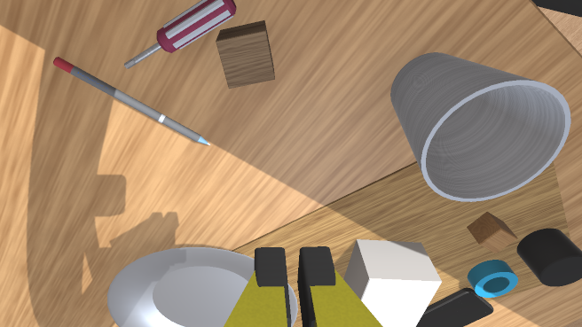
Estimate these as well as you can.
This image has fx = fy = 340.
Estimate how much forward motion is left before the fingertips come level with the cup.
1) 4.8 cm
2) 8.9 cm
3) 31.3 cm
4) 16.7 cm
4
So if I just push forward from here, do I pass within 5 cm of the screwdriver?
1) No
2) Yes
1
How far should the hand move laterally to line up with the plate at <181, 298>?
1) left by 11.8 cm
2) right by 11.8 cm
1
In a straight line, how far is the pen from the fingertips?
1) 39.5 cm
2) 24.5 cm
2
How far across, left or right, is the block at <491, 232> from the jaws?
1) left by 24.2 cm
2) right by 24.2 cm
2
The block at <246, 54> or the box at <393, 283> — which is the hand nearer to?
1) the box
2) the block
2
Side offset from my fingertips to the cylinder?
1) right by 31.3 cm
2) left by 31.3 cm
1
How much does the wrist need to advance for the fingertips to be even with the spot at <19, 54>?
1) 21.5 cm
2) 39.1 cm
1
